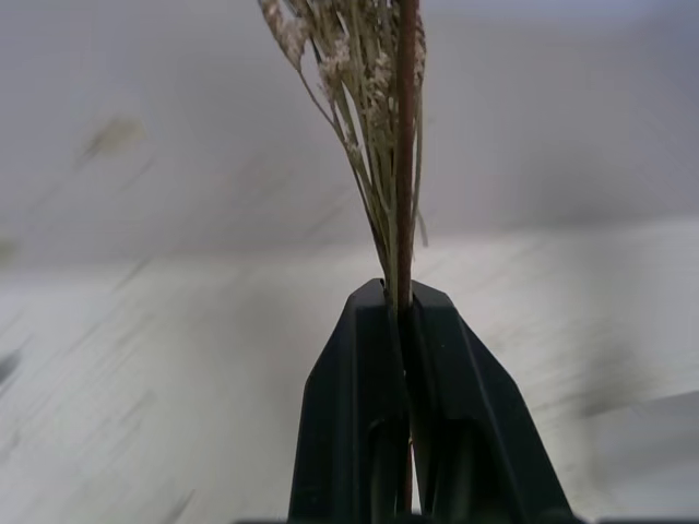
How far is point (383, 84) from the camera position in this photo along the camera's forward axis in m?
0.077

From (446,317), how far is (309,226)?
0.752 ft

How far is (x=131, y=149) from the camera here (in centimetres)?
29.7

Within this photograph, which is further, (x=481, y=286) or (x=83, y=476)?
(x=481, y=286)

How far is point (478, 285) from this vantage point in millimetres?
309

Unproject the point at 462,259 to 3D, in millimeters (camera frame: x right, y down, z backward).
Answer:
(84, -3, -319)

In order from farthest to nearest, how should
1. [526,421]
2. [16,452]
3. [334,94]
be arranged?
[16,452] > [334,94] > [526,421]

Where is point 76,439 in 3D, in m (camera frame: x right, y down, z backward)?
(-0.126, 0.082, -0.198)

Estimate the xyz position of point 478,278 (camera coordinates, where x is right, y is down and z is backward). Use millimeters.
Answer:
(94, 11, -313)

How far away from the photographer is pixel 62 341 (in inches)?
8.62

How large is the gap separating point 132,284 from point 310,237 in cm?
11.3

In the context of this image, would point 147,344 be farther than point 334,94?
Yes

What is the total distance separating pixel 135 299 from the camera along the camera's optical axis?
0.241 metres

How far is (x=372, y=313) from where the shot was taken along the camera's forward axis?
0.081 meters

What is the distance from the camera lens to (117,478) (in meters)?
0.194

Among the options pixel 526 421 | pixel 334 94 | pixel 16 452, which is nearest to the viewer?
pixel 526 421

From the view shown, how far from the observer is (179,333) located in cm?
23.7

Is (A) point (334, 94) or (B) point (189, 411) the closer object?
(A) point (334, 94)

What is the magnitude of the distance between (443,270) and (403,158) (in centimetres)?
24.1

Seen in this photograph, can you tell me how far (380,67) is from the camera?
7.6cm

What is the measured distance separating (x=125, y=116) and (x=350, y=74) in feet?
0.955

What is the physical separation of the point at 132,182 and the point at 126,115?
0.216 ft

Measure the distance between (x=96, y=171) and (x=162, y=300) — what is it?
0.348ft
